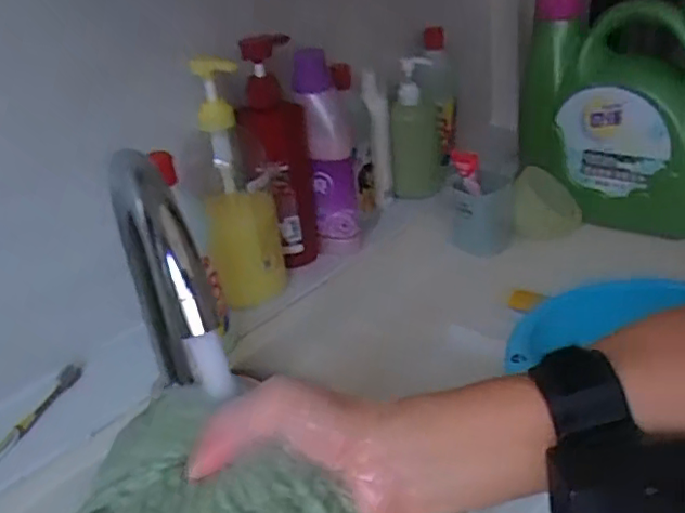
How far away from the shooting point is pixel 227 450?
0.308 metres

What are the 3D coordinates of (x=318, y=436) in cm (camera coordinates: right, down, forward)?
(-1.1, 8.3, 31.1)

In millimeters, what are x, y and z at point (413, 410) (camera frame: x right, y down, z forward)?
(34, 73, 319)

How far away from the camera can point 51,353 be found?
657 mm

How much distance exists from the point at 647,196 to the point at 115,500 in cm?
77.6

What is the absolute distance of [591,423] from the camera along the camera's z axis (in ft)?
1.004

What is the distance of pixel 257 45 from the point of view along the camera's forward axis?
2.213ft

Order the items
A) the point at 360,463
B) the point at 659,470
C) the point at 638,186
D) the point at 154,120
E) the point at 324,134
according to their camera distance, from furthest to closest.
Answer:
the point at 638,186 > the point at 324,134 > the point at 154,120 > the point at 360,463 > the point at 659,470

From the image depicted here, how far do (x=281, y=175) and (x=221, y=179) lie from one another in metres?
0.078

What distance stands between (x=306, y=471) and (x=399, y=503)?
0.152 feet

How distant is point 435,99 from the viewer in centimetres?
91.1

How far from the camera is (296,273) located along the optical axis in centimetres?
79.7

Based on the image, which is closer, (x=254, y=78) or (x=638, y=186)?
(x=254, y=78)

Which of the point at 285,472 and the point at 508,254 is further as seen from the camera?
the point at 508,254

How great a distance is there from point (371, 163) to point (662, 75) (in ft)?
1.238

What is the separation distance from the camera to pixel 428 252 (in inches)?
34.55

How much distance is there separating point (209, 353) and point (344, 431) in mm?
76

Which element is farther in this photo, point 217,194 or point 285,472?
point 217,194

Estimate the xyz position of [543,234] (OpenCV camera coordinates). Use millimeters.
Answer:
(276, -30, 926)

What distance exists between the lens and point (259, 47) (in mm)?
675

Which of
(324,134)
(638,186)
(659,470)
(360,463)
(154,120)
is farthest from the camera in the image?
(638,186)

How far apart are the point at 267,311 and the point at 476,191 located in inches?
12.60

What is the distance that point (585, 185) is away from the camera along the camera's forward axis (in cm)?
89.1
